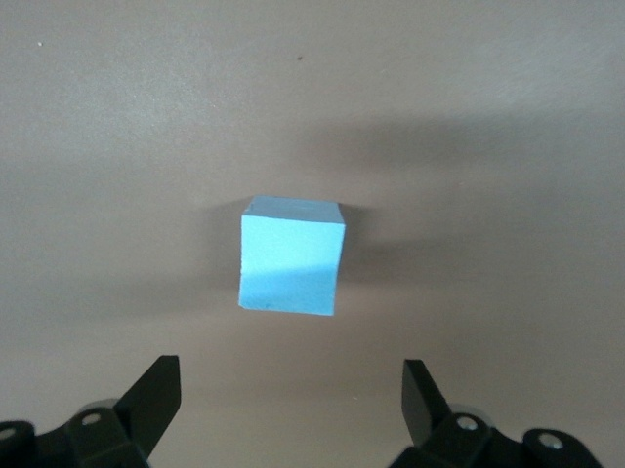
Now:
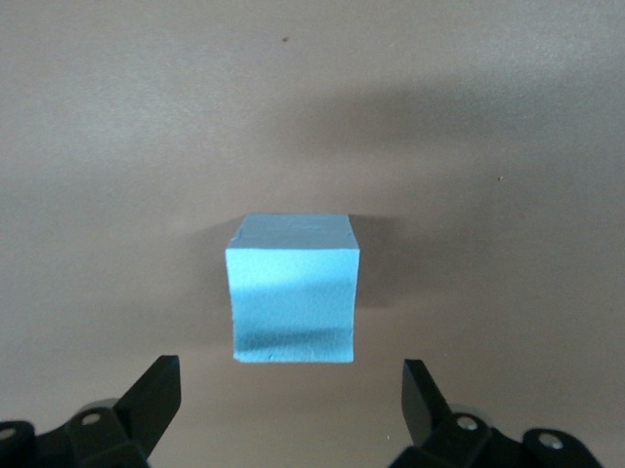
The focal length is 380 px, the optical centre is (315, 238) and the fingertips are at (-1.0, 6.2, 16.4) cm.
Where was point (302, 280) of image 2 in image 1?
[298, 245]
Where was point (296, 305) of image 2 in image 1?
[292, 265]
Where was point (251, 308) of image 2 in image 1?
[256, 264]
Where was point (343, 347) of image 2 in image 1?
[326, 302]
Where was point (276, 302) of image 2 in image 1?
[276, 261]
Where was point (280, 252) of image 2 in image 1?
[284, 221]
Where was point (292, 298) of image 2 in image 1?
[289, 259]
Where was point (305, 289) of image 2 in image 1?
[299, 252]
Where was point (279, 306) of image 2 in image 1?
[278, 265]
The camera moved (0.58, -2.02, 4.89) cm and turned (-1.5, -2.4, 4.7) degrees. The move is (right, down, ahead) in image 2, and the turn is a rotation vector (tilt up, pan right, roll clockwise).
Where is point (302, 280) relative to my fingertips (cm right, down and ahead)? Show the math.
In image 1: (298, 245)
Lens distortion: small
Corrected for the turn = (298, 245) rotated by (1.5, 2.4, -4.7) degrees = (314, 236)
Shift in y = 236 − 280 = -44 px
Pixels from centre = 236 − 238 = -2 px
Depth = (focal length × move down − pixels from centre × move ahead) / shift = (380 × (-2.02) − (-2) × 4.89) / (-44) = (-767.6 − (-9.78)) / (-44) = -757.82 / (-44) = 17.2 cm
Right of the camera = (x − centre x) × depth / focal length = (302 − 315) × 17.2 / 380 = -0.6 cm
Down from the camera = (y − centre y) × depth / focal length = (280 − 238) × 17.2 / 380 = 1.9 cm
Offset = (right, down, depth) − fingertips = (-0.6, 1.9, 17.2) − (-1.0, 6.2, 16.4) = (0.4, -4.3, 0.8) cm
Would the fingertips close on that exact spot? no
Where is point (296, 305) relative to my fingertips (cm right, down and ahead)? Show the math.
In image 1: (292, 265)
Lens distortion: small
Corrected for the turn = (292, 265) rotated by (1.5, 2.4, -4.7) degrees = (310, 256)
Shift in y = 256 − 305 = -49 px
Pixels from centre = 256 − 238 = 18 px
Depth = (focal length × move down − pixels from centre × move ahead) / shift = (380 × (-2.02) − 18 × 4.89) / (-49) = (-767.6 − 88.02) / (-49) = -855.62 / (-49) = 17.5 cm
Right of the camera = (x − centre x) × depth / focal length = (296 − 315) × 17.5 / 380 = -0.9 cm
Down from the camera = (y − centre y) × depth / focal length = (305 − 238) × 17.5 / 380 = 3.1 cm
Offset = (right, down, depth) − fingertips = (-0.9, 3.1, 17.5) − (-1.0, 6.2, 16.4) = (0.1, -3.1, 1.1) cm
Would the fingertips close on that exact spot? no
